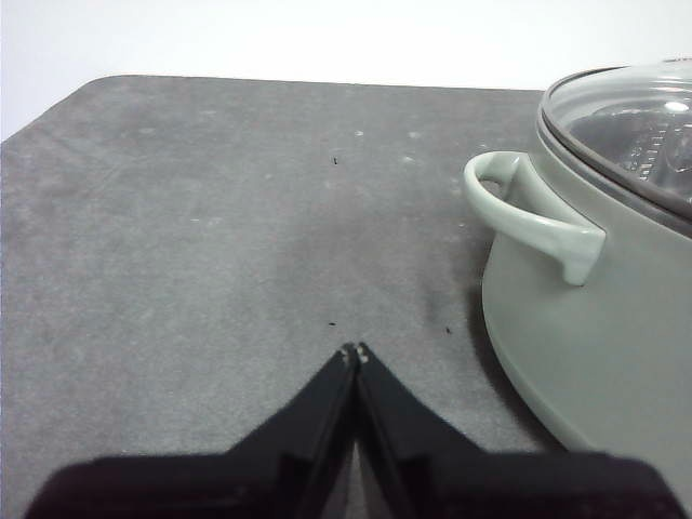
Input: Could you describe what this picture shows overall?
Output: A mottled dark grey surface fills most of the view, with a plain white background behind it. On the right is part of a pale grey-green pot-like container with a looped side handle and a clear lid with a dark rim. The dark tips of a gripper reach in from the bottom edge.
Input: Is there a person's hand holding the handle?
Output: No, nothing is holding it.
Input: Along the viewing direction, how far away is pixel <302, 423>? Tell me briefly.
Output: Its depth is about 88mm.
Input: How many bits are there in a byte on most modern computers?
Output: Eight
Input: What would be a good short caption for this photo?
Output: Gripper near a pale pot on a grey surface
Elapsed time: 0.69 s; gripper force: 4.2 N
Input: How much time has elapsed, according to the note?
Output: 0.69 s
